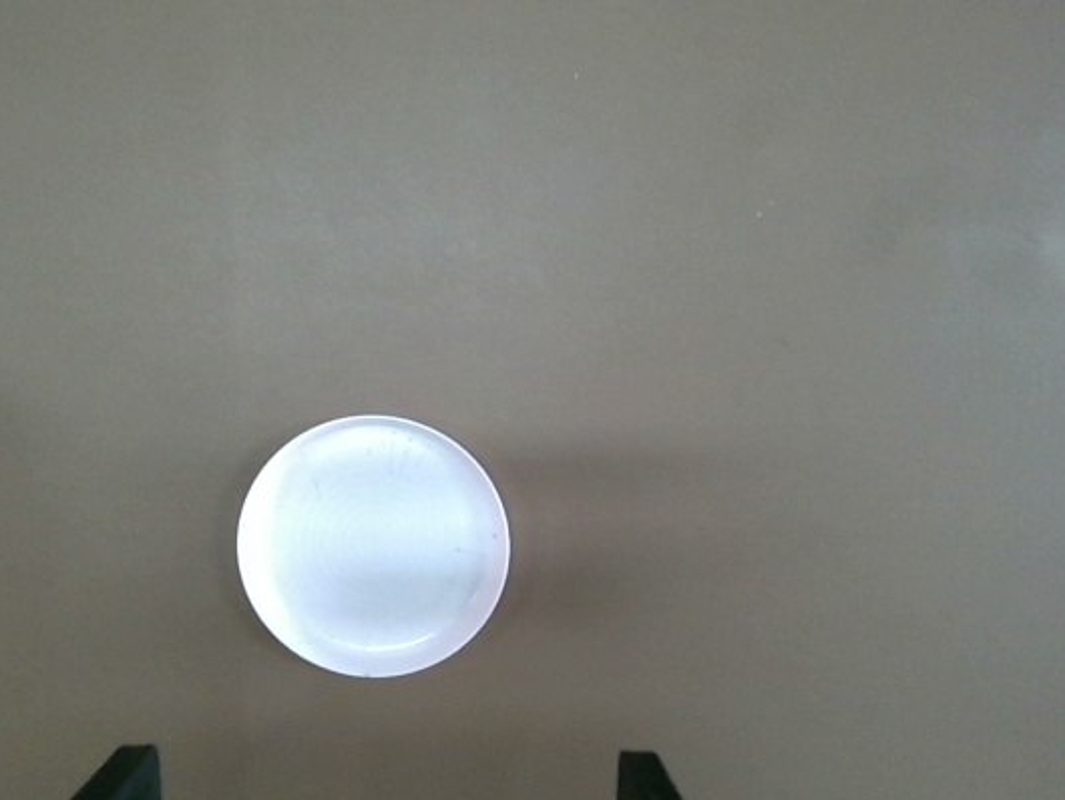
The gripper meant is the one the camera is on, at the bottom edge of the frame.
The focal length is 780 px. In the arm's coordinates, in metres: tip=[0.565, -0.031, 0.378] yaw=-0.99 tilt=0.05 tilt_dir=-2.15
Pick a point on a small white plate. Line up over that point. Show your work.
Small white plate: at (374, 541)
Where the gripper would land: (416, 483)
Offset right in the image ≈ -0.030 m
Offset up in the image ≈ -0.042 m
Image right, in the arm's axes = (cos(yaw), sin(yaw)) = (cos(-0.99), sin(-0.99)) = (0.549, -0.836)
Image up, in the arm's axes = (-sin(yaw), cos(yaw)) = (0.836, 0.549)
Move = offset right × image right + offset up × image up = -0.030 × (0.549, -0.836) + (-0.042) × (0.836, 0.549) = (-0.052, 0.002) m
Goal = tip + move = (0.565, -0.031) + (-0.052, 0.002) = (0.513, -0.029) m
Length of the move = √((-0.052)² + 0.002²) = 0.052 m
Lined up before the move (within 0.02 m)? 0.052 ≥ 0.02, so no
